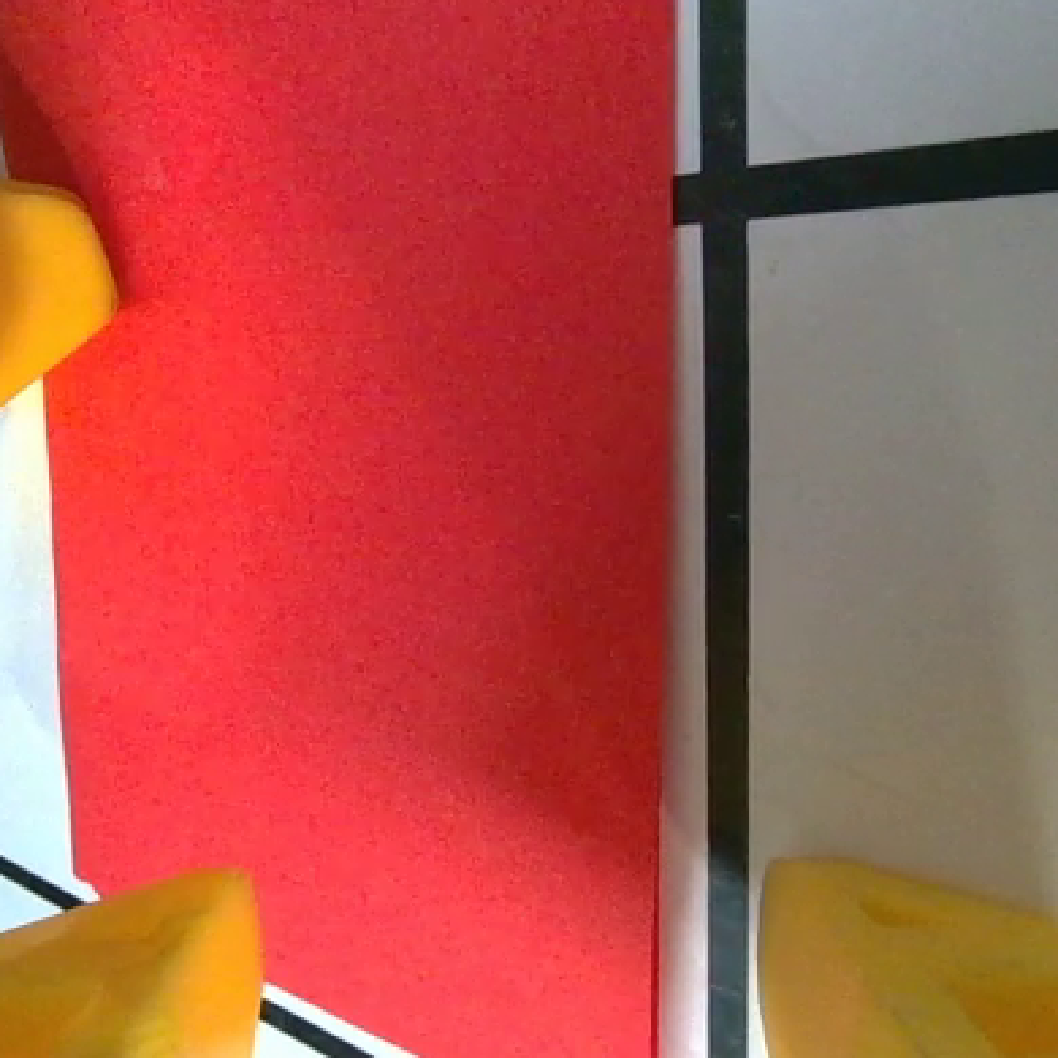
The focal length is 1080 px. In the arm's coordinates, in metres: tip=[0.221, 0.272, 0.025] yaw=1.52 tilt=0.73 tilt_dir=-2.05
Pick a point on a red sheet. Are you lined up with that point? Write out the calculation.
Red sheet: pixel (354, 107)
Where the gripper would land if lowered vertically: (598, 857)
Offset right in the picture ≈ -0.027 m
Offset up in the picture ≈ 0.073 m
Picture right, in the arm's axes = (cos(yaw), sin(yaw)) = (cos(1.52), sin(1.52)) = (0.051, 0.999)
Picture up, in the arm's axes = (-sin(yaw), cos(yaw)) = (-0.999, 0.051)
Move = offset right × picture right + offset up × picture up = -0.027 × (0.051, 0.999) + 0.073 × (-0.999, 0.051) = (-0.074, -0.023) m
Goal = tip + move = (0.221, 0.272) + (-0.074, -0.023) = (0.147, 0.249) m
Length of the move = √((-0.074)² + (-0.023)²) = 0.077 m
Lined up (within 0.02 m)? 0.077 ≥ 0.02, so no
